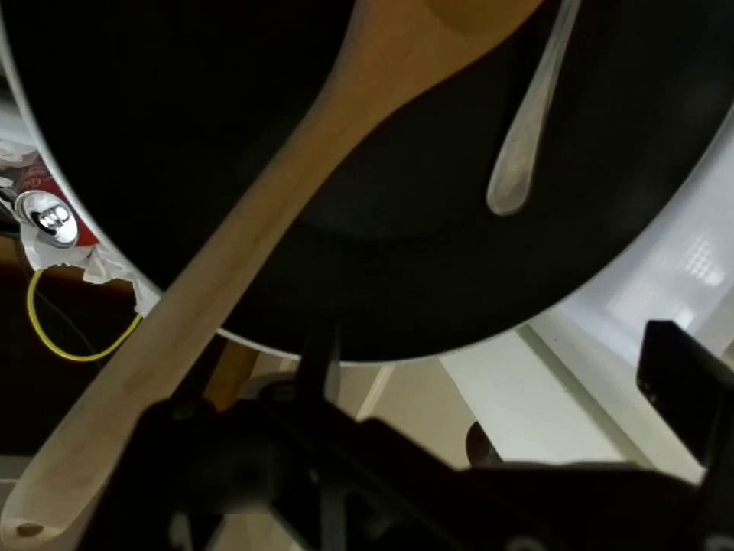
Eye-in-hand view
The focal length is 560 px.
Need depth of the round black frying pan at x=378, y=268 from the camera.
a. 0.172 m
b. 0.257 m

b

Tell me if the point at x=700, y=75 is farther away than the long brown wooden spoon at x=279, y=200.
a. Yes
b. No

a

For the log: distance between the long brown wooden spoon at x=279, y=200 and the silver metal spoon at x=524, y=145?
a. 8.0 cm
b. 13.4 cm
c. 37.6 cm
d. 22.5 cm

b

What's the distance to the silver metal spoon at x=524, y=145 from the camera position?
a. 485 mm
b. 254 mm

b

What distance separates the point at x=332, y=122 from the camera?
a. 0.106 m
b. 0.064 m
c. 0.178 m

c

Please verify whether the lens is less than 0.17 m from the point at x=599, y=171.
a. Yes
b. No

b

